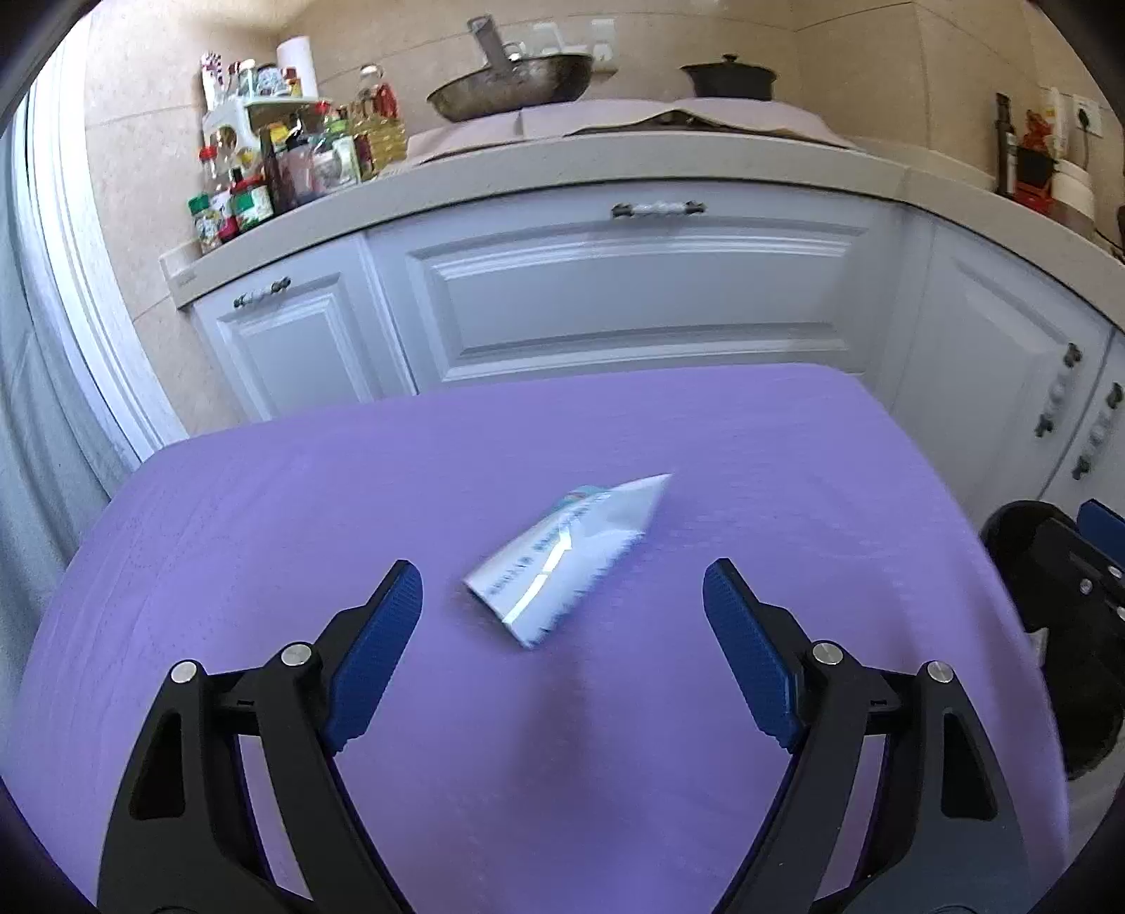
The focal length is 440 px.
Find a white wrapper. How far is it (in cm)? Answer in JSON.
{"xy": [533, 582], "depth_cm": 15.9}
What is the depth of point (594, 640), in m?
0.163
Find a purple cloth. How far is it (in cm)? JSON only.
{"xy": [599, 769], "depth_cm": 12.1}
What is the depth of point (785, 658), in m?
0.071
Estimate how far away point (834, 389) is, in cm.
26.7
